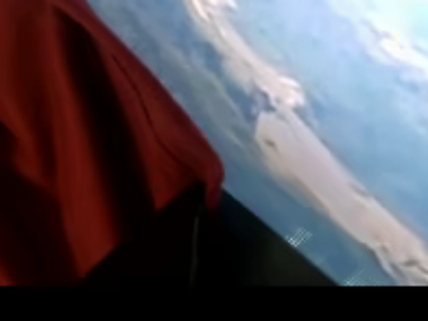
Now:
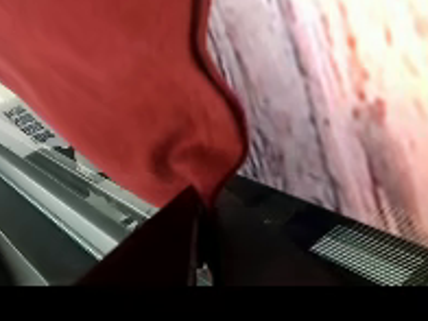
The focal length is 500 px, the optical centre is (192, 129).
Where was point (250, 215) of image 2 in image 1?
on the gripper
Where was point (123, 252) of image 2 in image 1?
on the gripper
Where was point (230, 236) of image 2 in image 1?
on the gripper
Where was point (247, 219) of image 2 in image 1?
on the gripper
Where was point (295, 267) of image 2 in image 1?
on the gripper
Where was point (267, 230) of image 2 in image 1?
on the gripper
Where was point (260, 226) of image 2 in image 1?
on the gripper
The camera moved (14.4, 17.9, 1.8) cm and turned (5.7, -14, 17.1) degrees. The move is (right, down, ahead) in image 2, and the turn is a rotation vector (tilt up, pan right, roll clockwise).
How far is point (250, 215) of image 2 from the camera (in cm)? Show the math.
Same point in image 1: it moves with the camera, so can't triangulate
Depth: about 13.7 cm
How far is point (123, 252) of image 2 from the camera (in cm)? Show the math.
Same point in image 1: it moves with the camera, so can't triangulate
Depth: about 11.2 cm
